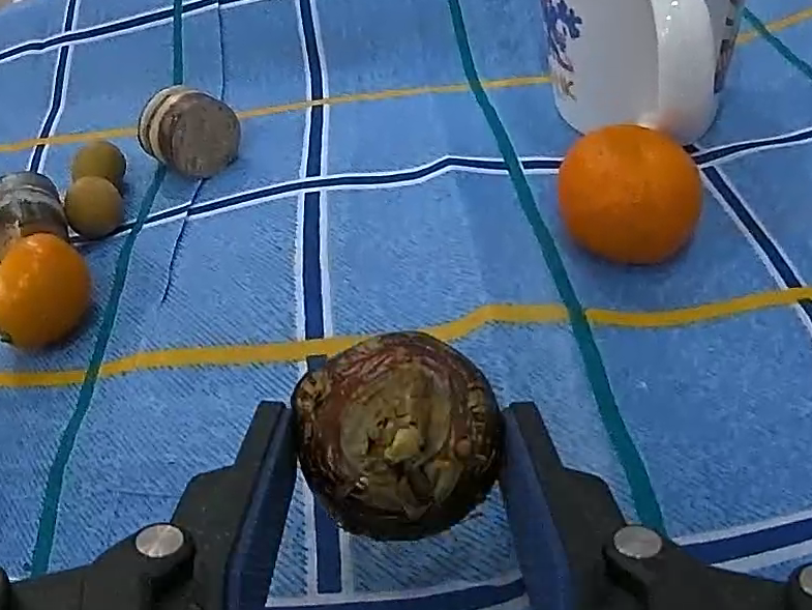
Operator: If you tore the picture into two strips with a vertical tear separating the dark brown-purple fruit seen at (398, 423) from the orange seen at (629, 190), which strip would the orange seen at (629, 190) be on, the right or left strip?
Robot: right
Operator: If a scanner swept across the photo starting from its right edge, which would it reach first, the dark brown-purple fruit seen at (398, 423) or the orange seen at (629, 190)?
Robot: the orange
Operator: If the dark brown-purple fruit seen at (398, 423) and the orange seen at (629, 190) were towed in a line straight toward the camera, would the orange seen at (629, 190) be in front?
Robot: no
